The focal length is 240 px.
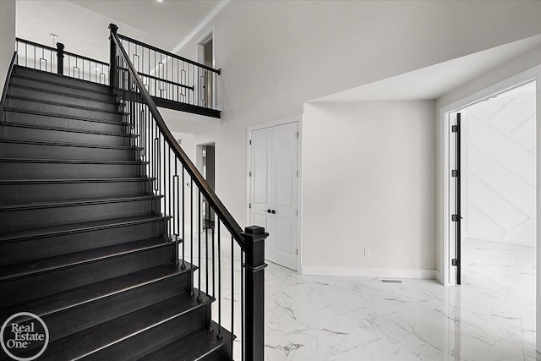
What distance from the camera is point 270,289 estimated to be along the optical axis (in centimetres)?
305

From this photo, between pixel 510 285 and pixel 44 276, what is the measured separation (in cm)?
495

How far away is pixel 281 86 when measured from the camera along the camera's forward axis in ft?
12.5

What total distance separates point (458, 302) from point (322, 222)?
176 cm

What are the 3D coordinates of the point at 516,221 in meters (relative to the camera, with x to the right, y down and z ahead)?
(5.17, 0.87, 5.12)

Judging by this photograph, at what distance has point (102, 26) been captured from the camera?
602 centimetres

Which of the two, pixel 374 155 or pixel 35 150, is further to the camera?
pixel 374 155

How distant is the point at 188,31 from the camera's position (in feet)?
20.6

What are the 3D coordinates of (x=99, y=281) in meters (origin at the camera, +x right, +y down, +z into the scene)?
(-1.16, 0.69, 1.65)

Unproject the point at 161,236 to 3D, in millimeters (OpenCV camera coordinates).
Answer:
(-961, 494, 2158)

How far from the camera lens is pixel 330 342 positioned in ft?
6.79

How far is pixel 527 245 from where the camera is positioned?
5012mm

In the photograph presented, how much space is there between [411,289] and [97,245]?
3.42 meters

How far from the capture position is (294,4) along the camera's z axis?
3582 millimetres

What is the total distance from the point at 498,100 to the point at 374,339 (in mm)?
5915

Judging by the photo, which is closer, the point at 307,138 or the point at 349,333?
the point at 349,333

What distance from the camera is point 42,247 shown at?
5.26 feet

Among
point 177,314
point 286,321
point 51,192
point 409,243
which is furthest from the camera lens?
point 409,243

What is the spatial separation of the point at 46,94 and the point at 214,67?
336 centimetres

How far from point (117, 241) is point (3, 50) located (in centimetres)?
203

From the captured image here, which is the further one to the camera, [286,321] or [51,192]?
[286,321]

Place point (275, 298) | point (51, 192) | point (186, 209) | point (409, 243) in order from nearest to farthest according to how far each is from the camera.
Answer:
1. point (51, 192)
2. point (275, 298)
3. point (409, 243)
4. point (186, 209)

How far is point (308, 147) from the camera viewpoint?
354 centimetres
